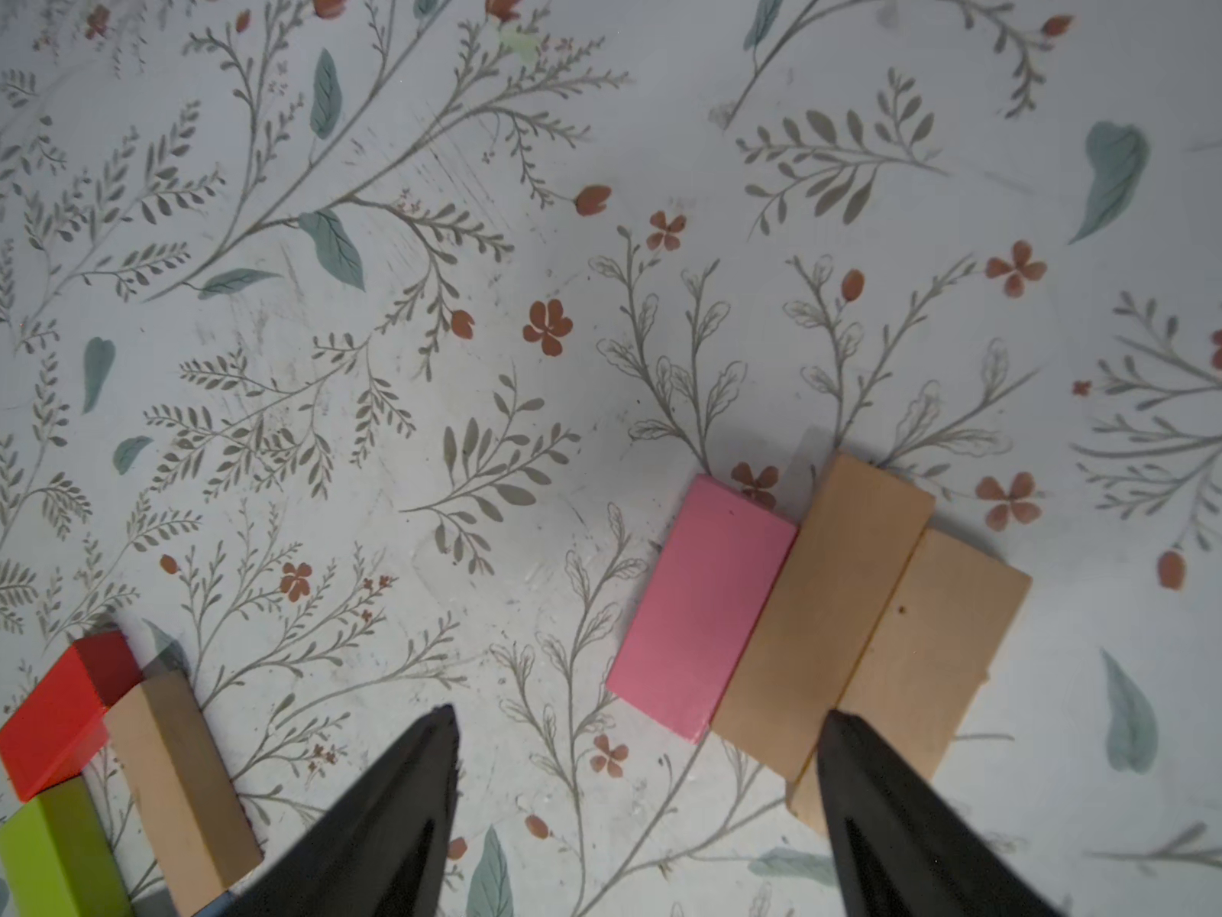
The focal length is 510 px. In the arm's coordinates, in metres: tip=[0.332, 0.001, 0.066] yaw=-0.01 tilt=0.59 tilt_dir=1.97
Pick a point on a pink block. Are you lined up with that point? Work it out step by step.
Pink block: pixel (725, 552)
Spot straight below the gripper: (690, 667)
Offset right in the picture ≈ 0.010 m
Offset up in the picture ≈ 0.029 m
Picture right, in the arm's axes = (cos(yaw), sin(yaw)) = (cos(-0.01), sin(-0.01)) = (1.000, -0.010)
Picture up, in the arm's axes = (-sin(yaw), cos(yaw)) = (0.010, 1.000)
Move = offset right × picture right + offset up × picture up = 0.010 × (1.000, -0.010) + 0.029 × (0.010, 1.000) = (0.010, 0.029) m
Target = tip + move = (0.332, 0.001) + (0.010, 0.029) = (0.342, 0.030) m
Length of the move = √(0.010² + 0.029²) = 0.031 m
Lined up (within 0.02 m)? 0.031 ≥ 0.02, so no
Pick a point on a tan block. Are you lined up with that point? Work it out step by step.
Tan block: pixel (195, 826)
Spot straight below the gripper: (690, 667)
Offset right in the picture ≈ -0.173 m
Offset up in the picture ≈ -0.067 m
Picture right, in the arm's axes = (cos(yaw), sin(yaw)) = (cos(-0.01), sin(-0.01)) = (1.000, -0.010)
Picture up, in the arm's axes = (-sin(yaw), cos(yaw)) = (0.010, 1.000)
Move = offset right × picture right + offset up × picture up = -0.173 × (1.000, -0.010) + (-0.067) × (0.010, 1.000) = (-0.174, -0.065) m
Target = tip + move = (0.332, 0.001) + (-0.174, -0.065) = (0.158, -0.064) m
Length of the move = √((-0.174)² + (-0.065)²) = 0.186 m
Lined up (within 0.02 m)? 0.186 ≥ 0.02, so no
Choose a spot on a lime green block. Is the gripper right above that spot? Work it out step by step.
Lime green block: pixel (63, 876)
Spot straight below the gripper: (690, 667)
Offset right in the picture ≈ -0.239 m
Offset up in the picture ≈ -0.094 m
Picture right, in the arm's axes = (cos(yaw), sin(yaw)) = (cos(-0.01), sin(-0.01)) = (1.000, -0.010)
Picture up, in the arm's axes = (-sin(yaw), cos(yaw)) = (0.010, 1.000)
Move = offset right × picture right + offset up × picture up = -0.239 × (1.000, -0.010) + (-0.094) × (0.010, 1.000) = (-0.240, -0.092) m
Target = tip + move = (0.332, 0.001) + (-0.240, -0.092) = (0.092, -0.091) m
Length of the move = √((-0.240)² + (-0.092)²) = 0.257 m
Lined up (within 0.02 m)? 0.257 ≥ 0.02, so no
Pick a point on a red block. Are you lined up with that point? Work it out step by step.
Red block: pixel (53, 737)
Spot straight below the gripper: (690, 667)
Offset right in the picture ≈ -0.247 m
Offset up in the picture ≈ -0.046 m
Picture right, in the arm's axes = (cos(yaw), sin(yaw)) = (cos(-0.01), sin(-0.01)) = (1.000, -0.010)
Picture up, in the arm's axes = (-sin(yaw), cos(yaw)) = (0.010, 1.000)
Move = offset right × picture right + offset up × picture up = -0.247 × (1.000, -0.010) + (-0.046) × (0.010, 1.000) = (-0.247, -0.044) m
Target = tip + move = (0.332, 0.001) + (-0.247, -0.044) = (0.085, -0.043) m
Length of the move = √((-0.247)² + (-0.044)²) = 0.251 m
Lined up (within 0.02 m)? 0.251 ≥ 0.02, so no
